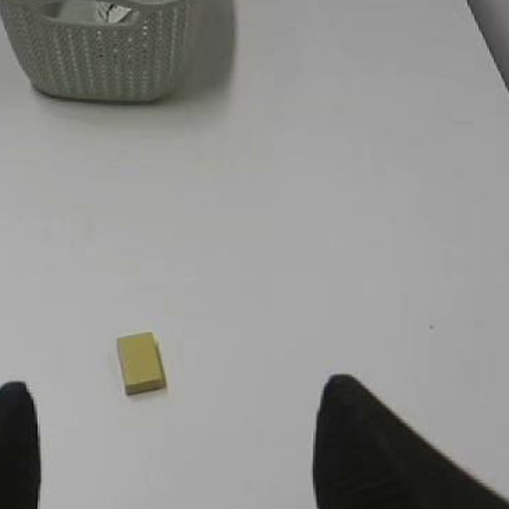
Tell me if the basket at <81, 57> is further right than the fingers. no
fingertips—the yellow eraser at <136, 351> distance? Roughly is fine. Something like 10 inches.
How far forward along the gripper's pointing direction does the basket at <81, 57> sit relative to the gripper's fingertips? Roughly is fine. 16 inches.
